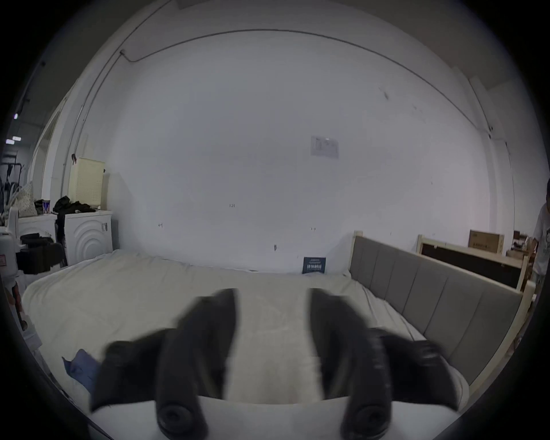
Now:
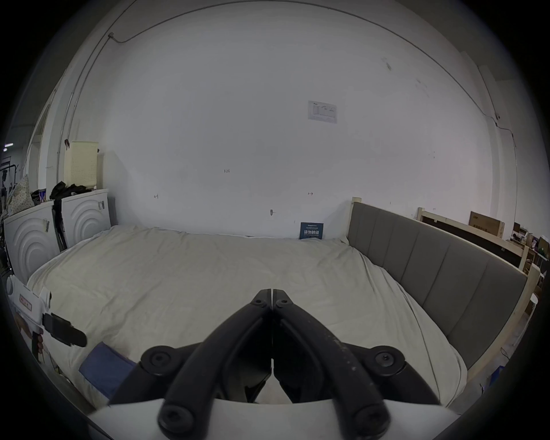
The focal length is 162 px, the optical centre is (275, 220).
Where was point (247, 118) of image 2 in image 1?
[252, 153]
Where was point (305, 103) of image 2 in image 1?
[308, 140]
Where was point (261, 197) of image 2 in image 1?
[265, 232]
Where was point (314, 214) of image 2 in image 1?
[317, 249]
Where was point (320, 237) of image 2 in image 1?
[322, 271]
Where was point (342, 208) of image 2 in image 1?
[344, 242]
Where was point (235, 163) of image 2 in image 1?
[240, 199]
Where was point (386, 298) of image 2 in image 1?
[389, 330]
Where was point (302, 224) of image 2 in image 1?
[305, 259]
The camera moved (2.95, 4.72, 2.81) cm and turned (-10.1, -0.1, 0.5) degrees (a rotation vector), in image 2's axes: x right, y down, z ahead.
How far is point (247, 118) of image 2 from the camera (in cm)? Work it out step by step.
In image 1: (252, 153)
Lens distortion: too large to triangulate
Depth by eye ≈ 101.4 cm
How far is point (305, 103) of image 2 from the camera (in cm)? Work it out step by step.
In image 1: (308, 140)
Lens distortion: too large to triangulate
Depth by eye ≈ 99.1 cm
